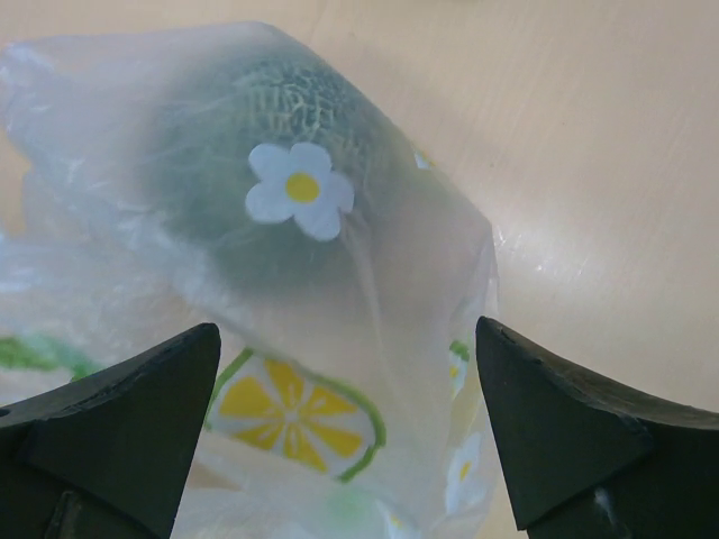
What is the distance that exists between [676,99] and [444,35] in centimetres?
14.2

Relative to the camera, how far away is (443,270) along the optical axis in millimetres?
277

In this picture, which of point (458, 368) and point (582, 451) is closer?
point (582, 451)

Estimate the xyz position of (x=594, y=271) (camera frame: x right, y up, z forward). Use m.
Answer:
(0.142, 0.002, 0.270)

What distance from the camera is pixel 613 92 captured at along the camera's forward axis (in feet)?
0.856

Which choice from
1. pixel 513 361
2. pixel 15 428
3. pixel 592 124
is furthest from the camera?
pixel 592 124

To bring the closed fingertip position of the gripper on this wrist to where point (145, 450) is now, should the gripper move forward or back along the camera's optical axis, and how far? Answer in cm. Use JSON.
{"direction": "back", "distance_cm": 5.1}

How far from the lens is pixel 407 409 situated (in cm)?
27.5

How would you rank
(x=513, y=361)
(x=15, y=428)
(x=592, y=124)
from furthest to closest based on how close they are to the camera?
1. (x=592, y=124)
2. (x=513, y=361)
3. (x=15, y=428)

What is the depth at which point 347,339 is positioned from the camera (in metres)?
0.270

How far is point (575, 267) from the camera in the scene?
271mm

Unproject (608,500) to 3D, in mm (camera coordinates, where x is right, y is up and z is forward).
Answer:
(39, -36, 69)

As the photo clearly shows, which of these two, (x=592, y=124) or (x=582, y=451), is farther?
(x=592, y=124)

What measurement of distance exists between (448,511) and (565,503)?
0.224 meters

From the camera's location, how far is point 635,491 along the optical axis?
6.3 cm

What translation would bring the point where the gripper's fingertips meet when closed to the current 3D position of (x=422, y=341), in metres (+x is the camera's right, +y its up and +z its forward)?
(0.043, -0.023, 0.128)

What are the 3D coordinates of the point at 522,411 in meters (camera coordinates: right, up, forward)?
(0.038, -0.033, 0.106)

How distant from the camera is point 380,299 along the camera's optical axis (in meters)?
0.274

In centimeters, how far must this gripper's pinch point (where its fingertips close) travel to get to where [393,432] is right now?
14.8

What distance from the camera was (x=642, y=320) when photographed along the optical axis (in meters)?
0.269

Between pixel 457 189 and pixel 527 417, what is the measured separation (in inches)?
7.58

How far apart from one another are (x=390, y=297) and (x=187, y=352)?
0.168m

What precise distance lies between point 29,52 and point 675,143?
0.413 m

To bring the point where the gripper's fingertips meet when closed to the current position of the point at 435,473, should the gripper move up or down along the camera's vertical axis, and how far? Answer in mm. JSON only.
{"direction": "down", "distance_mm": 105}

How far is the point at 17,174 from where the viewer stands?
0.974ft

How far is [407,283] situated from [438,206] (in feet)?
0.171
